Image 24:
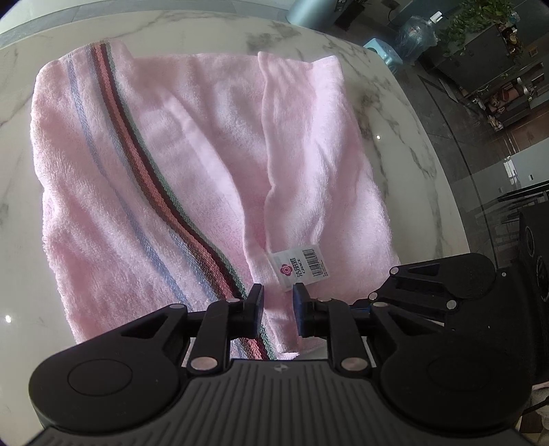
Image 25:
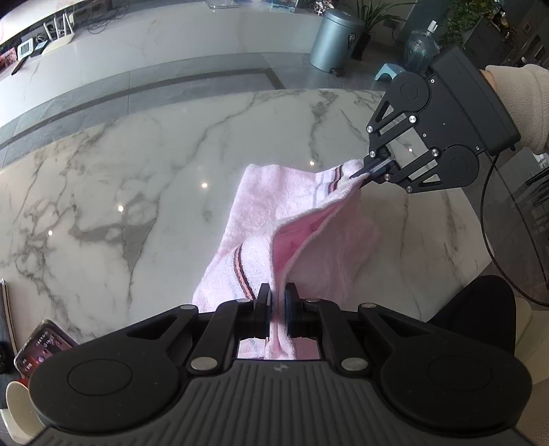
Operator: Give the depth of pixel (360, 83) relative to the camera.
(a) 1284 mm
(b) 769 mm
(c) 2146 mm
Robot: a
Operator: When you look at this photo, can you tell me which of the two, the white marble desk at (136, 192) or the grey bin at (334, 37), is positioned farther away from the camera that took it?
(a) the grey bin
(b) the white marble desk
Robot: a
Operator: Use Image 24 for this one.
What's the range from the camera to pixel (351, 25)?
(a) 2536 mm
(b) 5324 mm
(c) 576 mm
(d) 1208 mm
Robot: d
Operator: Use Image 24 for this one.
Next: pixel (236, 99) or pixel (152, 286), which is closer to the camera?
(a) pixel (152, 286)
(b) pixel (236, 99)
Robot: a
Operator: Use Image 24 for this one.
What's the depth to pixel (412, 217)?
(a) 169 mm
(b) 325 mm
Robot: b
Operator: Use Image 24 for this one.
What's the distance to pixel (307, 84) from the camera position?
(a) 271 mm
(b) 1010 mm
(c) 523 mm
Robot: a
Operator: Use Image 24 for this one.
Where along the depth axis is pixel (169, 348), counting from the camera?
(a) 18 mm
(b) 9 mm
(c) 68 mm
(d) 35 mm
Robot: c
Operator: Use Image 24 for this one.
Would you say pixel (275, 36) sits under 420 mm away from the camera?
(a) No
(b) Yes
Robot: b
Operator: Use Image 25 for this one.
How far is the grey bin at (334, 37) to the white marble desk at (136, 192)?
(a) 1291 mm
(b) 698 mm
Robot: a
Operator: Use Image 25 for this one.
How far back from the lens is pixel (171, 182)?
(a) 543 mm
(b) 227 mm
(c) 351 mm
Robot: c
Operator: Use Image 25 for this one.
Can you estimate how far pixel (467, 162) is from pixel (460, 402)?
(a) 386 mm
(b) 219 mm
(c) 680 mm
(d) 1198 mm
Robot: b
